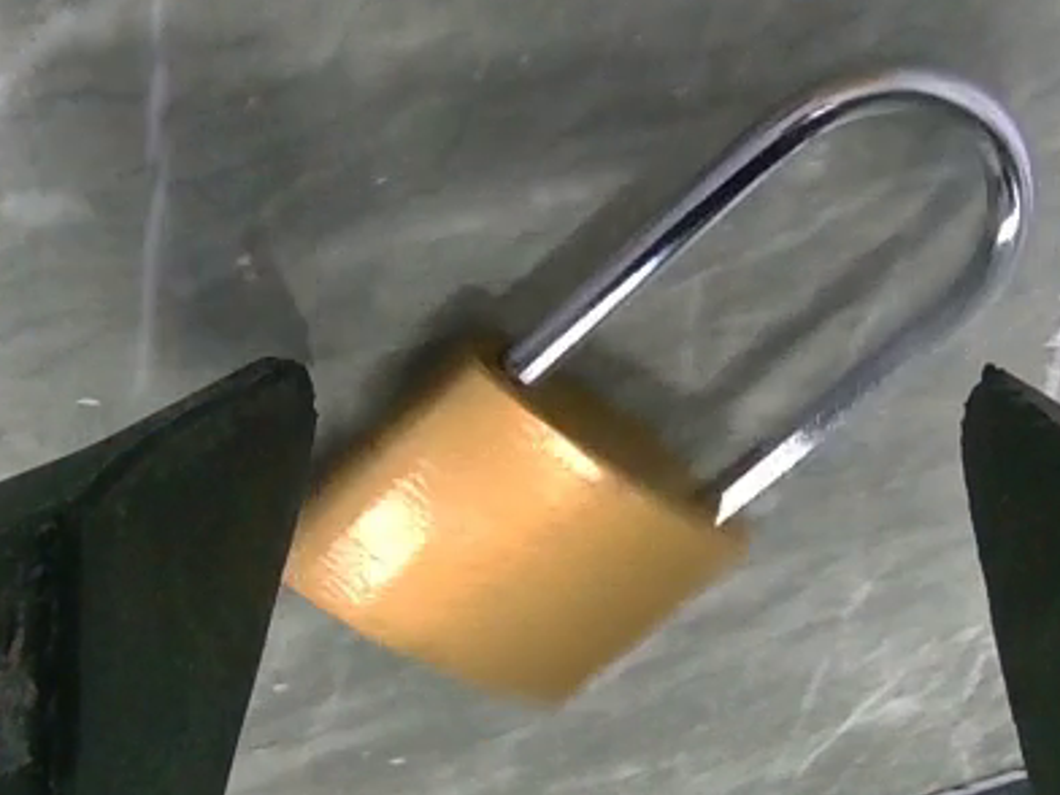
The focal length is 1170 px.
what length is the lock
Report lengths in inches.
4.5
